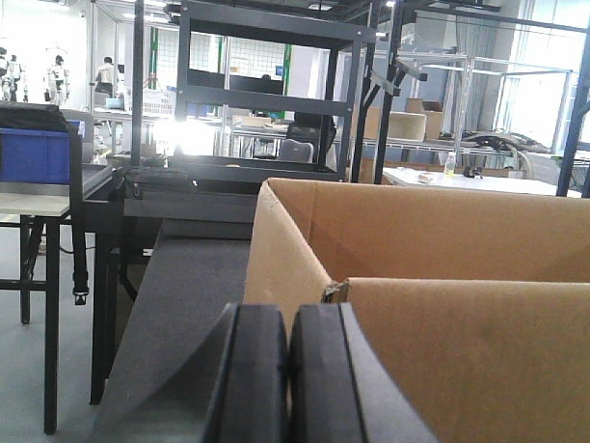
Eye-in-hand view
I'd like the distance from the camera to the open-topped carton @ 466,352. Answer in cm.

roughly 24.6 cm

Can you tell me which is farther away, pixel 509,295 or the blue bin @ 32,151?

the blue bin @ 32,151

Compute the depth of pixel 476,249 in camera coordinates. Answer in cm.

roughly 53.6 cm

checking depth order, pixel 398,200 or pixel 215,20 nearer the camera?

pixel 398,200

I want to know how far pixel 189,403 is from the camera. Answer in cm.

roughly 7.2 cm

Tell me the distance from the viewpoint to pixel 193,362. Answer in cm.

roughly 8.3 cm

